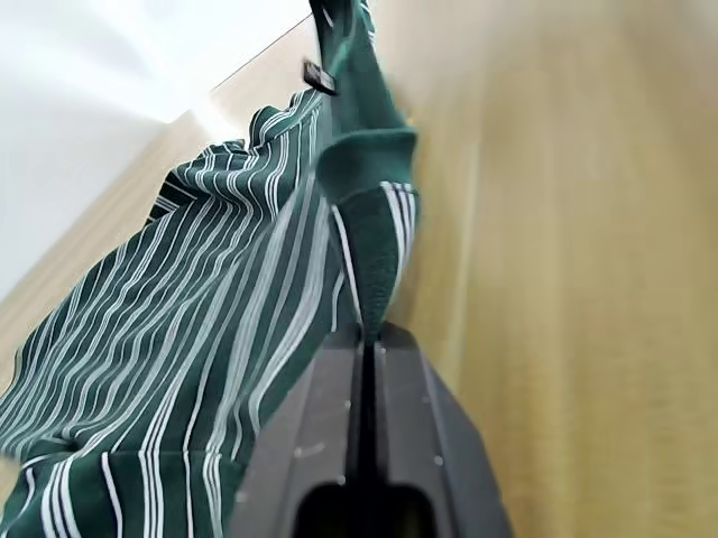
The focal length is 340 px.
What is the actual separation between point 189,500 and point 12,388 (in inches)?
11.97

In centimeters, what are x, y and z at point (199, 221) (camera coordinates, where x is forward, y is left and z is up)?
(28.8, 14.1, 6.0)

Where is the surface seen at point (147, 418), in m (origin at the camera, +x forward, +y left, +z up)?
(0.161, 0.103, -0.060)

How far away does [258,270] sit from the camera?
194 millimetres

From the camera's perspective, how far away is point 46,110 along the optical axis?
656 millimetres

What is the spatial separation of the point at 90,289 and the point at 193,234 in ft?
0.432

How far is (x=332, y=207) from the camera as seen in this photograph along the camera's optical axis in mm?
108

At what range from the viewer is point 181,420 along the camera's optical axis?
0.153 meters

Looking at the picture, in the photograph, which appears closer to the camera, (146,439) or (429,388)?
(429,388)

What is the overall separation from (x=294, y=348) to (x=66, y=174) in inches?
32.47

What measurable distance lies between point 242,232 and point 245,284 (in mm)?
67

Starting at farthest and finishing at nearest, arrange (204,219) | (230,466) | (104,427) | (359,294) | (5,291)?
(5,291) → (204,219) → (104,427) → (230,466) → (359,294)

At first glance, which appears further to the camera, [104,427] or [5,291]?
[5,291]

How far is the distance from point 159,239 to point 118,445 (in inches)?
8.21

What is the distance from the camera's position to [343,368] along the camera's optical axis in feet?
0.238

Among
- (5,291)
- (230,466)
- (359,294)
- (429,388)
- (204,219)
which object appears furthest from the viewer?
(5,291)

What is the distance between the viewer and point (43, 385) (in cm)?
26.2

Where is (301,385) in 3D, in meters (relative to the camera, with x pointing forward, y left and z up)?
(0.068, 0.013, -0.019)

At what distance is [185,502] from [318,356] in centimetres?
10.3

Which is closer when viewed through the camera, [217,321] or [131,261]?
[217,321]

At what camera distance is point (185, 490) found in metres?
0.132

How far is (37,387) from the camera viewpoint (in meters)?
0.266

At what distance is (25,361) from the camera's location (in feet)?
1.038
